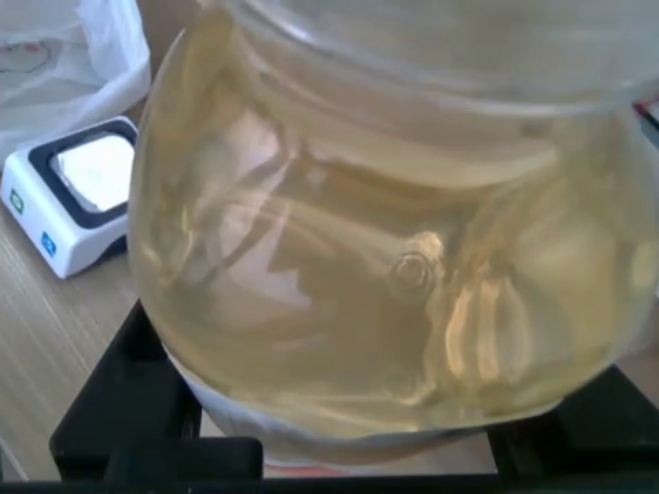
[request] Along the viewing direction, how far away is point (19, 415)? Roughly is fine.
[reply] 28 centimeters, roughly.
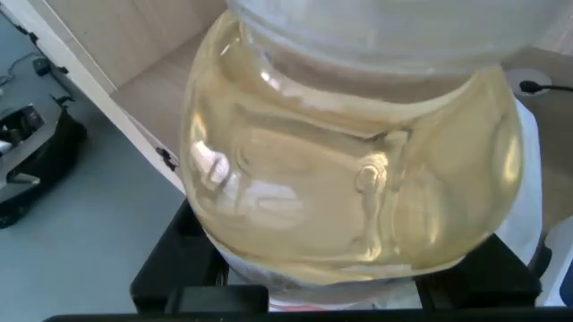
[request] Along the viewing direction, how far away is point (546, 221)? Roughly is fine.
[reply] 30 centimeters, roughly.
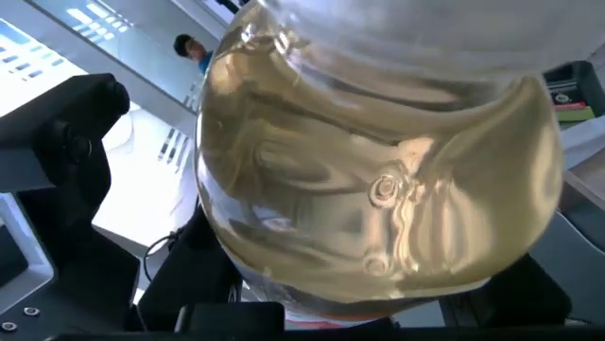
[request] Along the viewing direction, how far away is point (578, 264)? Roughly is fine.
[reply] 98 centimeters, roughly.
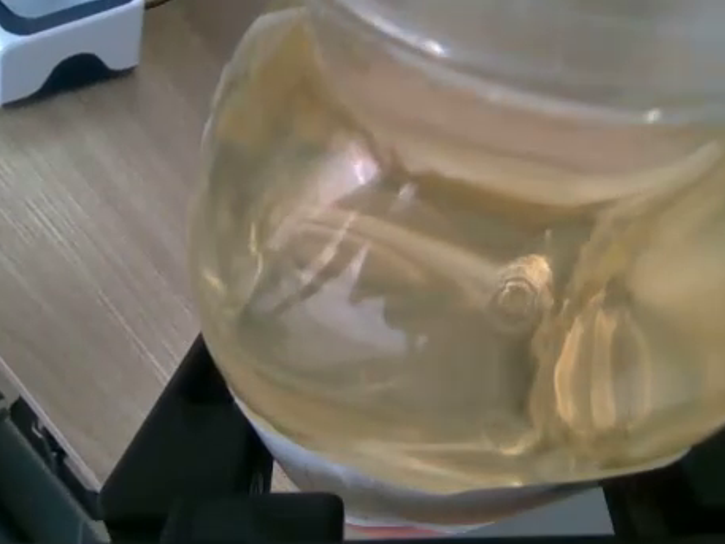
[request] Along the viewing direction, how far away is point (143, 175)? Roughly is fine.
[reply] 39 centimeters, roughly.
